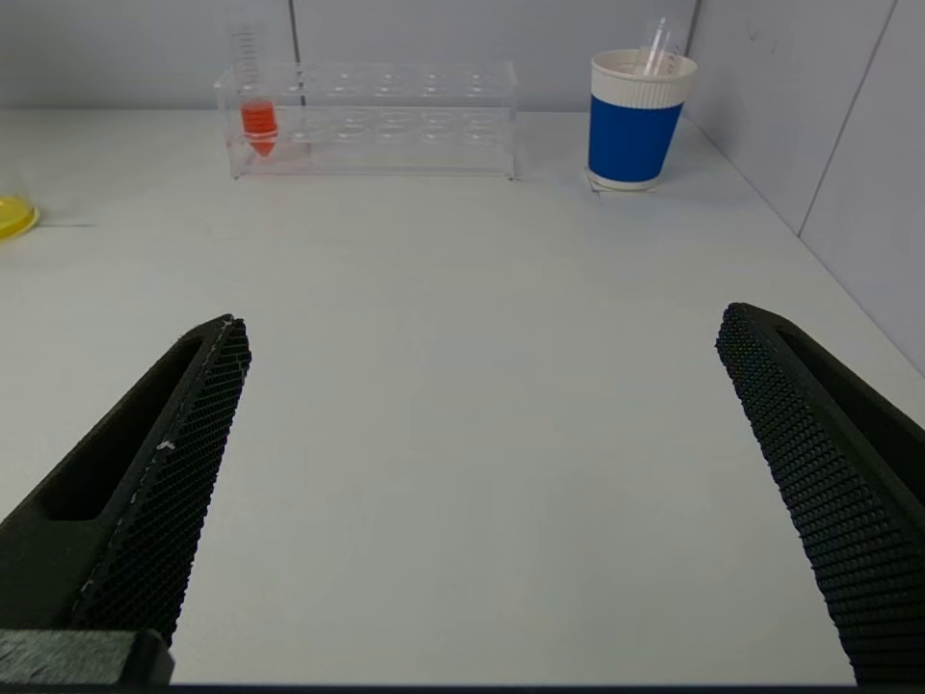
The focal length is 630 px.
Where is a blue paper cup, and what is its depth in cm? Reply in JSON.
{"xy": [638, 102], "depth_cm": 45.2}
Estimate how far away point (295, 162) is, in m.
0.54
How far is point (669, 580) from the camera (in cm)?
23.7
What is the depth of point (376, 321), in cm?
36.7
